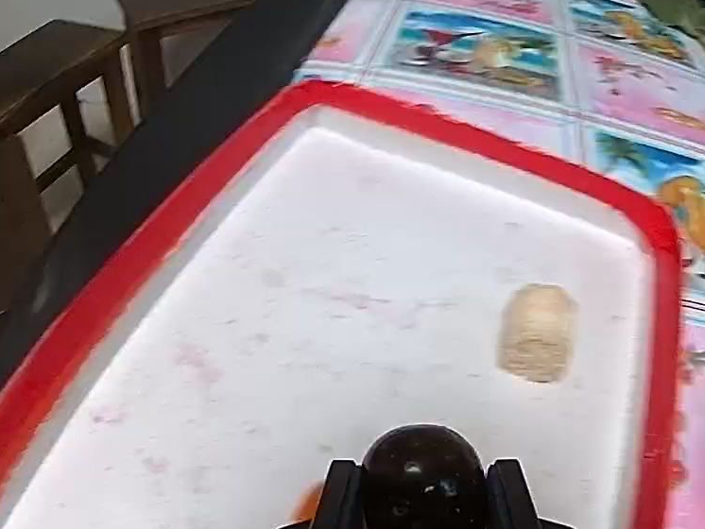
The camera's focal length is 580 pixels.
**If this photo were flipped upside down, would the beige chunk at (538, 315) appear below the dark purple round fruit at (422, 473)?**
Yes.

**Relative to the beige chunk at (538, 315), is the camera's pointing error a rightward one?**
No.

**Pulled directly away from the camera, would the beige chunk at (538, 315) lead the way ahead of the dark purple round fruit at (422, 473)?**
Yes.

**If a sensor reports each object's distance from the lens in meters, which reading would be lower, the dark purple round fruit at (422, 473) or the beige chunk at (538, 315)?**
The dark purple round fruit.

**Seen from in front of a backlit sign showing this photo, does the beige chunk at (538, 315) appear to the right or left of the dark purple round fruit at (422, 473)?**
Right.

